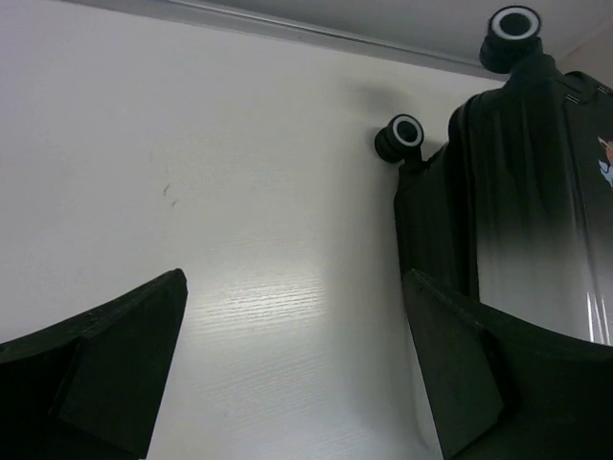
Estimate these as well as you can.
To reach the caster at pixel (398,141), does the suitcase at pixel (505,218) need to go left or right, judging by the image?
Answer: left
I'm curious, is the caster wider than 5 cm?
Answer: Yep.
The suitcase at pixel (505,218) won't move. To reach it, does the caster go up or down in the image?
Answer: down
